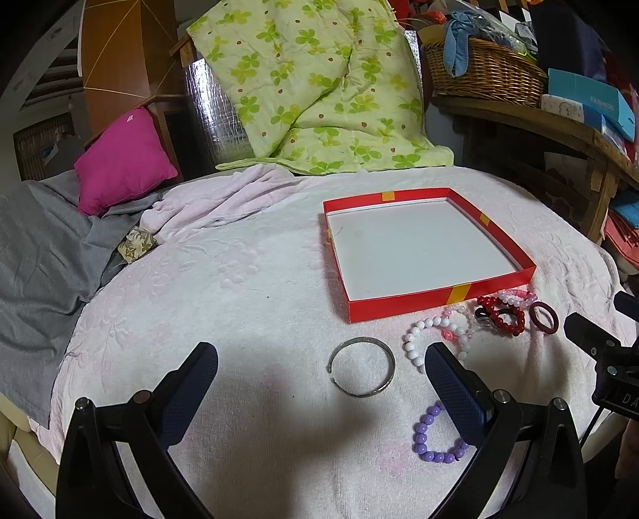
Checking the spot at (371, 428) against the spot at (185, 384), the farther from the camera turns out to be the spot at (371, 428).
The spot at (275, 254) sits 38.6 cm from the camera.
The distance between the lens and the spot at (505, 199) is 44.7 cm.
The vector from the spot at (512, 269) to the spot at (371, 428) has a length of 28.5 cm.
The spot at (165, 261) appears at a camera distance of 44.8 cm.
